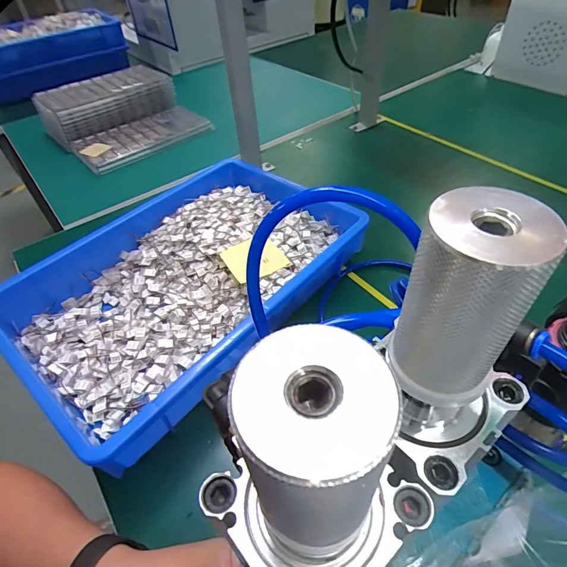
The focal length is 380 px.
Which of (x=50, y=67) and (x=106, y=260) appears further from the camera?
(x=50, y=67)

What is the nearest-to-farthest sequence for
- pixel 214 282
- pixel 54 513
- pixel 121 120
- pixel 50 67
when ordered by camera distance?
1. pixel 54 513
2. pixel 214 282
3. pixel 121 120
4. pixel 50 67

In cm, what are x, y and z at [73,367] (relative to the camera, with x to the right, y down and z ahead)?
(-25.2, 10.1, 45.5)

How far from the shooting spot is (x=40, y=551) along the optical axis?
0.29 m

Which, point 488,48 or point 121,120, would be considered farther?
point 488,48

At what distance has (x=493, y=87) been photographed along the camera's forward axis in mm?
1041

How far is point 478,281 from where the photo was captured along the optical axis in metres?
0.09

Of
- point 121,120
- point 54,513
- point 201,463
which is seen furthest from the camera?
point 121,120

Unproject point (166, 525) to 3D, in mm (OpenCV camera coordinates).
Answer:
(-109, 227, 353)

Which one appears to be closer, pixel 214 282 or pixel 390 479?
pixel 390 479

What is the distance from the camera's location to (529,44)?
0.96 meters

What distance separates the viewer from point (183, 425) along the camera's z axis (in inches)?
15.99

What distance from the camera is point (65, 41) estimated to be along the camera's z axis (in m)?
1.08

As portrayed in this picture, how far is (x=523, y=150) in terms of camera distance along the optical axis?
971 millimetres

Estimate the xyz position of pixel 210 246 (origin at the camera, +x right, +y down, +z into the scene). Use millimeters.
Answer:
(-105, -54, 546)

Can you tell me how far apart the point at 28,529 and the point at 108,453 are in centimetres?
7.9

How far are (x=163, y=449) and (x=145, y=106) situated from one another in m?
0.81

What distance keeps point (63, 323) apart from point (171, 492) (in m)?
0.27

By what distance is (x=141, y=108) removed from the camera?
89.4 cm

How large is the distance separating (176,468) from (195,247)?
296mm

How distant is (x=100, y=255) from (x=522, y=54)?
1132 millimetres

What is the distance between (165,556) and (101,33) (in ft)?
4.35

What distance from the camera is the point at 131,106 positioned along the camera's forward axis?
0.87 m
